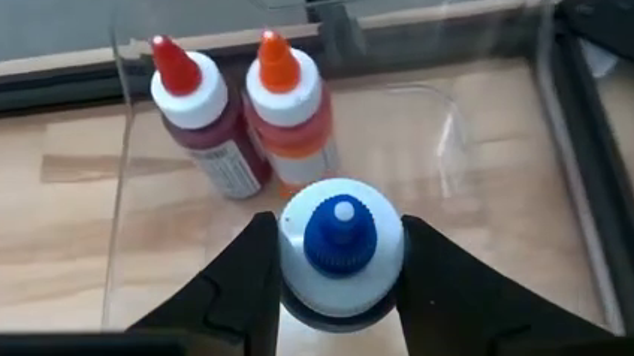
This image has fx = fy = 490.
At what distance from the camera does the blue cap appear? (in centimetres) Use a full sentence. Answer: The image puts the blue cap at a depth of 8.8 centimeters.
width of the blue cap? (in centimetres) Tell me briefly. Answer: The estimated width of the blue cap is 1.5 centimeters.
